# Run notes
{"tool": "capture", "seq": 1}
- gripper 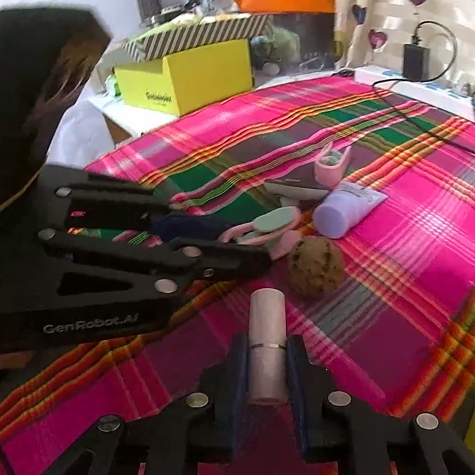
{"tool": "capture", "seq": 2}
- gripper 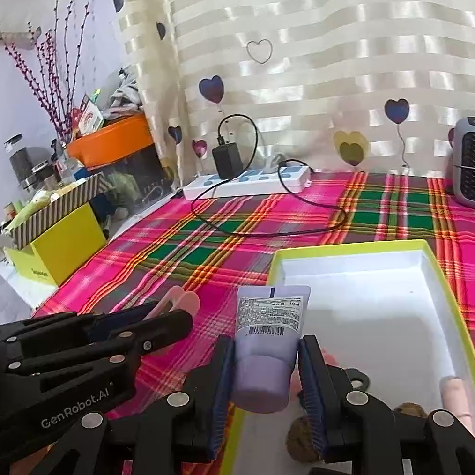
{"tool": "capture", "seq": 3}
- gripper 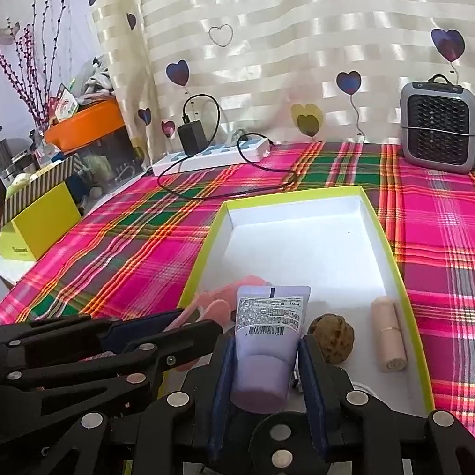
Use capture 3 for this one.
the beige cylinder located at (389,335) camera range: 6.4 inches
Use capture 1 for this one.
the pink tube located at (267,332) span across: 0.6 inches
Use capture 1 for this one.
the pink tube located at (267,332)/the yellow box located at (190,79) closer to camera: the pink tube
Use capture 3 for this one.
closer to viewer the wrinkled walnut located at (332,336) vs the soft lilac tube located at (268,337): the soft lilac tube
